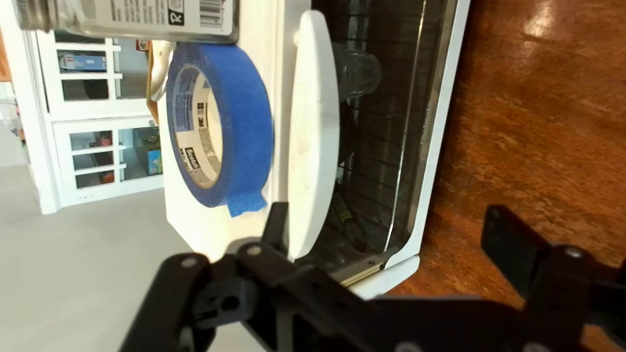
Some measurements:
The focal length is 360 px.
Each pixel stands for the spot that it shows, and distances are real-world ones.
The estimated distance from the point at x=121, y=24 to the point at x=333, y=123 is 0.115 m.
The distance from the camera to the point at x=532, y=222 is 0.300 m.
The camera sees the point at x=367, y=51 at a depth of 0.363 m.
